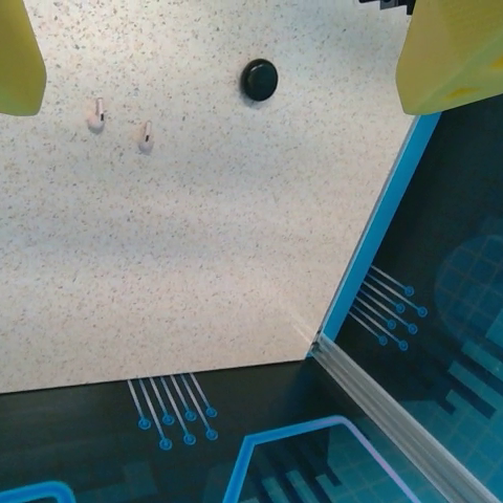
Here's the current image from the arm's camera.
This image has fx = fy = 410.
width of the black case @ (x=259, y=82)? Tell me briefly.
In reality, the black case @ (x=259, y=82) is 5 centimeters wide.
